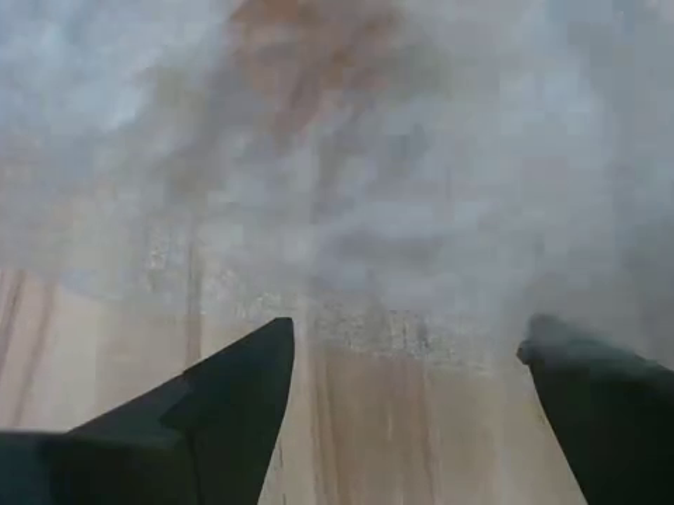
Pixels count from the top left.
is the camera less than 48 cm away from the point at column 30, row 293
Reply YES or NO. YES.
How far off is the point at column 226, row 86 from whoever took this picture? ~25.2 cm.
How much distance separates the camera from the point at column 443, row 128? ~25.3 cm.
